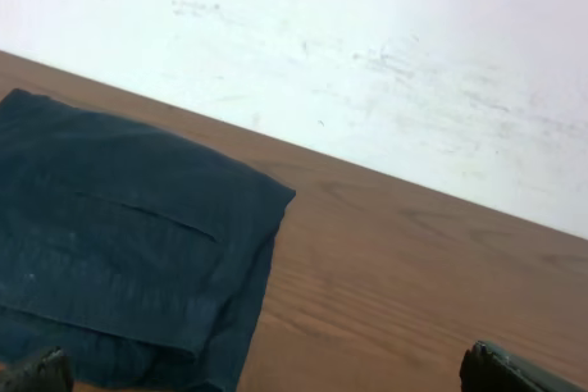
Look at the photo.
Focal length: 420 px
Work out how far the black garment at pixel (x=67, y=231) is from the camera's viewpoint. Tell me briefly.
Somewhere near 271 millimeters.
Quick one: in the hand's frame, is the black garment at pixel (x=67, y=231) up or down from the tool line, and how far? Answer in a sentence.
Move the gripper 55 millimeters down.
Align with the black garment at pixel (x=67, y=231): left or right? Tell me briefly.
left
